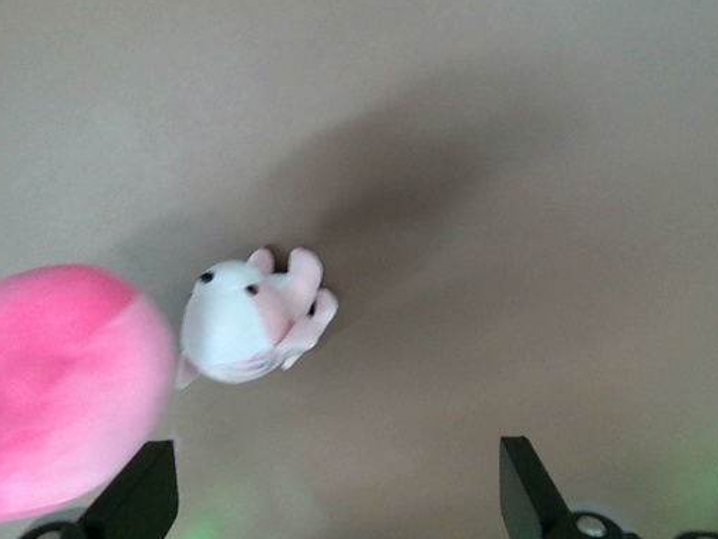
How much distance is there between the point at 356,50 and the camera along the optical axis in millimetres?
506

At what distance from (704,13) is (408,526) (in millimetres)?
705

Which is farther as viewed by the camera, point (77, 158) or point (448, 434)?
point (448, 434)

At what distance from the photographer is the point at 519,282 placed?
0.572 metres

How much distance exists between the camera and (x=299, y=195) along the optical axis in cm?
58.9

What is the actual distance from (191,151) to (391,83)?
234 mm

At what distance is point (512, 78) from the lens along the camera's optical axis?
48.3cm

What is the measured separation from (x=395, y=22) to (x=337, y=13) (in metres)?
0.055

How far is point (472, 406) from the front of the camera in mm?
661

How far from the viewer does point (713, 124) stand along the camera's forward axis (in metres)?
0.458

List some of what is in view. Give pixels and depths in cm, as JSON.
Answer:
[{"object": "pink toy", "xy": [17, 387], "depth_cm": 33.9}, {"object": "small pale-pink-and-white plush", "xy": [245, 316], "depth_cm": 50.4}]

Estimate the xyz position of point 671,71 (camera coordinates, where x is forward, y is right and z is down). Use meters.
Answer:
(0.448, 0.265, -0.167)

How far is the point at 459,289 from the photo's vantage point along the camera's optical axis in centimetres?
59.3

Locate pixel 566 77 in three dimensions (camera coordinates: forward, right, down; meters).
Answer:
(0.471, 0.183, -0.169)

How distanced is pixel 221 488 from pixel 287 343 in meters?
0.455

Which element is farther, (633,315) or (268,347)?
(633,315)

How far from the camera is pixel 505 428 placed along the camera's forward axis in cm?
66.4

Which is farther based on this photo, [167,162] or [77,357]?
[167,162]
